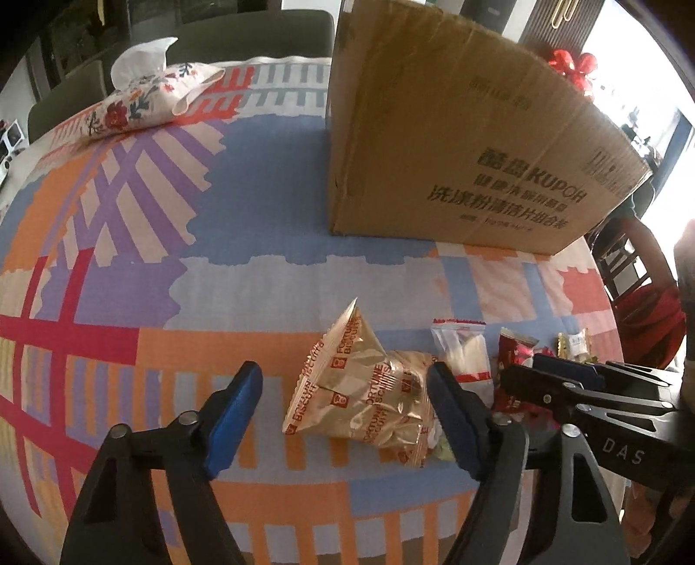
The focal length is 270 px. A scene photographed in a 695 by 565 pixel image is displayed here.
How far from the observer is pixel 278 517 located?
0.337ft

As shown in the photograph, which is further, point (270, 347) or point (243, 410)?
point (270, 347)

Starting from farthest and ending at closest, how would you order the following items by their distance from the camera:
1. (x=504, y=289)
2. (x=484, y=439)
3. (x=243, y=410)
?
(x=504, y=289) > (x=243, y=410) > (x=484, y=439)

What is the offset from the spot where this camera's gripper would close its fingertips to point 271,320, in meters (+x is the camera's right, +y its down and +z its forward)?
(-0.041, -0.020, 0.017)

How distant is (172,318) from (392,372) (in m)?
0.13

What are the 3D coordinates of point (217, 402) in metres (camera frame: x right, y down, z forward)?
(-0.043, 0.036, 0.078)

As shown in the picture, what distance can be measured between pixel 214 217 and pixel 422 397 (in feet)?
0.58

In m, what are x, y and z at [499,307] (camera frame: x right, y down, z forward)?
(0.115, 0.009, 0.174)

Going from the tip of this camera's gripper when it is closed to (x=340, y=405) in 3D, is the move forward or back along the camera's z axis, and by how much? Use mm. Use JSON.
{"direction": "back", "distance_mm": 32}

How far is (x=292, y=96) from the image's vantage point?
26.0cm

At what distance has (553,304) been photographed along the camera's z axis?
0.18 metres

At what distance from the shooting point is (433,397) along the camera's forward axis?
10.2cm

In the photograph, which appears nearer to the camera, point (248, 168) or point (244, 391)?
point (244, 391)

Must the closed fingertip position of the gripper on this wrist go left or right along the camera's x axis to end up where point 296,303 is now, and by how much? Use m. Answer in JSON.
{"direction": "left", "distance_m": 0.028}

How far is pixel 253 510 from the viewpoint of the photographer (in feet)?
0.34

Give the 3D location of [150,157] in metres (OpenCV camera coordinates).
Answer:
(-0.197, -0.141, 0.192)

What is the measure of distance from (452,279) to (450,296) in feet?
0.05

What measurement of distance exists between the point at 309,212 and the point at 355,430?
0.472ft

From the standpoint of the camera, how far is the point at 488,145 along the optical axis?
3.92 inches

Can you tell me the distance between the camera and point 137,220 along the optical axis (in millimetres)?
161

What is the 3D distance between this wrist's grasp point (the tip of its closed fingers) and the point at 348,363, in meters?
0.03

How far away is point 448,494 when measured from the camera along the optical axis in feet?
0.39

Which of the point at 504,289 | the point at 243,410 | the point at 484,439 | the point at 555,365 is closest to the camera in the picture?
the point at 484,439

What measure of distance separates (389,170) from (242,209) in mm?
111

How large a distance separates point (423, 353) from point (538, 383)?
0.232 ft

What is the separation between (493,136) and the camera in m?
0.09
